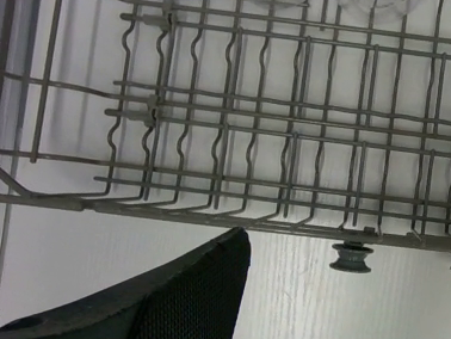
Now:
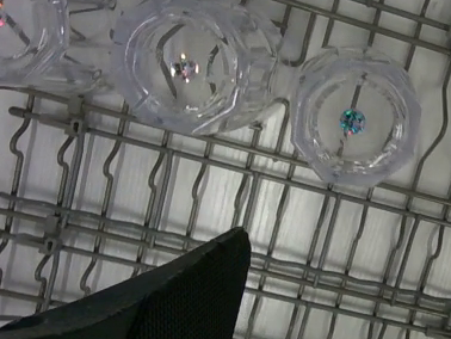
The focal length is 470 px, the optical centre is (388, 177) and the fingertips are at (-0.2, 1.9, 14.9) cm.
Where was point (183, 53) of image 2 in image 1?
out of view
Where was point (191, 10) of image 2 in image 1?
out of view
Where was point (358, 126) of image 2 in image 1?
out of view
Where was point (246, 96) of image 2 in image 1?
out of view
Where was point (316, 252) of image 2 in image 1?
[365, 100]
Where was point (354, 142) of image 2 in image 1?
out of view
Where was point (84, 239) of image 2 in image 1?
[177, 111]
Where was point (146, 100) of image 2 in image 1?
out of view
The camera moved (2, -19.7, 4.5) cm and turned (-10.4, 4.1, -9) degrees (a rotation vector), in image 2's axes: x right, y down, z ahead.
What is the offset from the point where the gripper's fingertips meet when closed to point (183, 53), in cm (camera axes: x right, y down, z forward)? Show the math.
Same point in image 1: out of view, so can't triangulate
Estimated depth ≈ 22.1 cm
Right of the camera ≈ -9.8 cm
Down from the camera ≈ -5.9 cm
Offset = (right, down, depth) - fingertips = (-9.8, -5.9, 22.1) - (-0.2, 1.9, 14.9) = (-9.6, -7.8, 7.2) cm
Between the fingers? no
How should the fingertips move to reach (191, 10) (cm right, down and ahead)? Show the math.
Same point in image 1: out of view, so can't triangulate
Estimated depth ≈ 21.6 cm
Right of the camera ≈ -9.2 cm
Down from the camera ≈ -7.8 cm
Offset = (right, down, depth) - fingertips = (-9.2, -7.8, 21.6) - (-0.2, 1.9, 14.9) = (-9.0, -9.7, 6.7) cm
Between the fingers? no
